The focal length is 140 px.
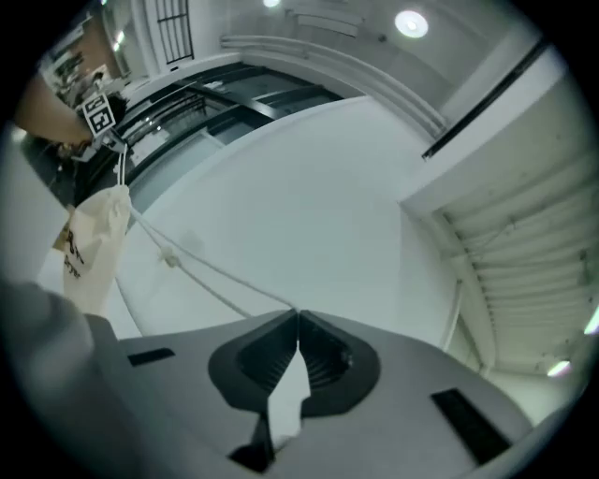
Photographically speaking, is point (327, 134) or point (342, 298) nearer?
point (342, 298)

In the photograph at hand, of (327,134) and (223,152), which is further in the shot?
(327,134)

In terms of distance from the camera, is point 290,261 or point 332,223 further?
point 332,223

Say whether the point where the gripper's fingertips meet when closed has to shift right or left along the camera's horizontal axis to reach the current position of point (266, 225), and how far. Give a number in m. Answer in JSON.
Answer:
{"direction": "left", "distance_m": 0.167}

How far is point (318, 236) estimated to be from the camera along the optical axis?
29.06 inches

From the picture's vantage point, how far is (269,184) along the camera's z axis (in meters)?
0.758

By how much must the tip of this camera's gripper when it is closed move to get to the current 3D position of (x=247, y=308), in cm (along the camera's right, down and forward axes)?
(-23.1, 25.0, 46.3)

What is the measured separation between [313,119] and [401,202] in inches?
41.89

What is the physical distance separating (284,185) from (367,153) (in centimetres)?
86.2

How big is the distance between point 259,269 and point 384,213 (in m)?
0.877

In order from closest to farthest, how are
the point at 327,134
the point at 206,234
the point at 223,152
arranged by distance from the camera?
the point at 206,234
the point at 223,152
the point at 327,134

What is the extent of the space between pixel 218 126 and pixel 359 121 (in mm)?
1681

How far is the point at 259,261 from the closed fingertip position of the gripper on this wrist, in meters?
0.565

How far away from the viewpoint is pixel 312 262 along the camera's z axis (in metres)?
0.692

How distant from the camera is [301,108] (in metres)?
1.971

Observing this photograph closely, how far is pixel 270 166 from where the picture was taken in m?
0.796

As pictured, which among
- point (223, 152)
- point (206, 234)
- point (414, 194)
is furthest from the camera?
point (414, 194)

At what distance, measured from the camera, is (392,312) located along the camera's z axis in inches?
28.38

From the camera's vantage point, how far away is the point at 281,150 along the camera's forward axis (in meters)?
0.854

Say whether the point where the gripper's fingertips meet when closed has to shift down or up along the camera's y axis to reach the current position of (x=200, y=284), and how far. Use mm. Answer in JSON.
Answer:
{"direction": "down", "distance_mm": 151}

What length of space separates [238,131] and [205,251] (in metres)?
1.640

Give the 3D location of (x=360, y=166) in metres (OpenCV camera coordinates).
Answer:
(0.463, -0.569, 0.983)

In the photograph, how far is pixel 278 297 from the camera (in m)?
0.610

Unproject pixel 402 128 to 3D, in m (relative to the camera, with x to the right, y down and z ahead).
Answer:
(1.612, -1.770, 1.601)

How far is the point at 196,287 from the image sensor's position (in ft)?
1.767

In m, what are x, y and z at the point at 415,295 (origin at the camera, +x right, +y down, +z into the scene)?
(0.794, 0.386, 0.793)

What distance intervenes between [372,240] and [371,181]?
0.487 metres
